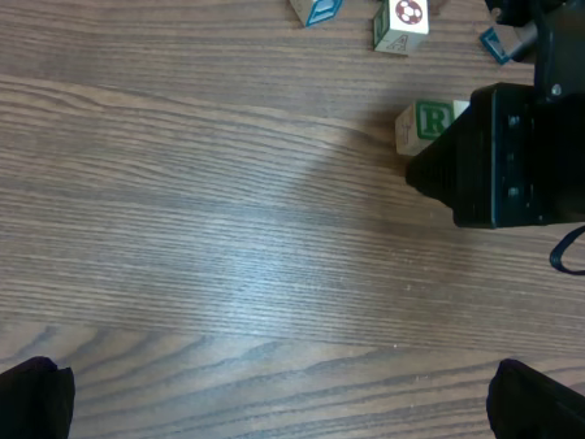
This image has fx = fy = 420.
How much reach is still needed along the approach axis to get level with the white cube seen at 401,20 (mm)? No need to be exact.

273

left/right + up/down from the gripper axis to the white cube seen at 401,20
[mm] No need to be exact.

right: 99 / up: 78

